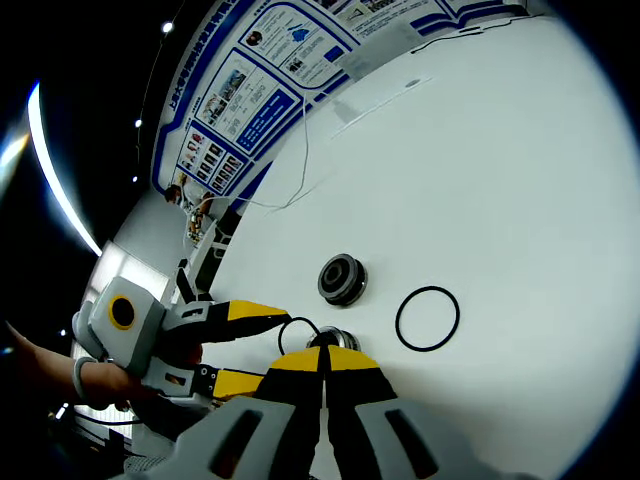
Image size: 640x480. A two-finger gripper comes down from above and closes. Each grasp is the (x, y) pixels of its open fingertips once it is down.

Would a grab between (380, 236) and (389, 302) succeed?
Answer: No

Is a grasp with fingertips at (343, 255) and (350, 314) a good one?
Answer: Yes

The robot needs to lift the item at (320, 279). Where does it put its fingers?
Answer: [[324, 314], [364, 251]]

